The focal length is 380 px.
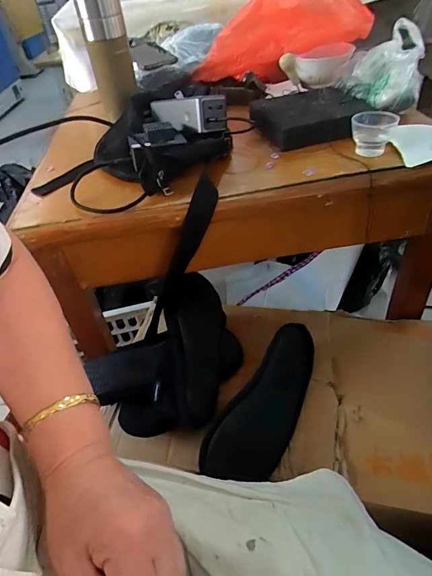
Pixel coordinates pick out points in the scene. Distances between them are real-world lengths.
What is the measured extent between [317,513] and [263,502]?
0.157 ft

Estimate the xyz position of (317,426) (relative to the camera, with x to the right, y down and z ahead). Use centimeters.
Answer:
(14.2, 19.5, 52.6)

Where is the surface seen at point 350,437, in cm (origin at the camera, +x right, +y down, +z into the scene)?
(18.3, 20.3, 50.9)

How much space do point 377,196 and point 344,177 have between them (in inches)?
2.01

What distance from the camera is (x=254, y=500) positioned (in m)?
0.34

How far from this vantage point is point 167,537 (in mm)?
257

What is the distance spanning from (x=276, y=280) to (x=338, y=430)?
21.52 inches

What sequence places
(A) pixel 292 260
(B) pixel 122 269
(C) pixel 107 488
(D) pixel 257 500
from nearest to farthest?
(C) pixel 107 488
(D) pixel 257 500
(B) pixel 122 269
(A) pixel 292 260

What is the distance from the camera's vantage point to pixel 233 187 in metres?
0.48

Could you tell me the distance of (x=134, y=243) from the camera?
1.618ft

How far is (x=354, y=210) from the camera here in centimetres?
48.7

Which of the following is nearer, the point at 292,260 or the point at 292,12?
the point at 292,12

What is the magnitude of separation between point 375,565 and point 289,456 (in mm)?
234

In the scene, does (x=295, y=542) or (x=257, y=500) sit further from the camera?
(x=257, y=500)

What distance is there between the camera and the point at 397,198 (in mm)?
484

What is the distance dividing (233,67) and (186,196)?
1.279 feet

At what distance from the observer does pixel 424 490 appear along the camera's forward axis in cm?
46.6

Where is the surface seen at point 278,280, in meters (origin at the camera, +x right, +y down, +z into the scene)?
(0.169, -0.019, 1.018)

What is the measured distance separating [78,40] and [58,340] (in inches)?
30.25

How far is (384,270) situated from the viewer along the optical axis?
1.02m

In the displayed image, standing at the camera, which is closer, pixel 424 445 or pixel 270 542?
pixel 270 542

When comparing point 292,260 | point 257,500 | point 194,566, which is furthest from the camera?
point 292,260

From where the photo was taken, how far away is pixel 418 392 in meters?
0.55
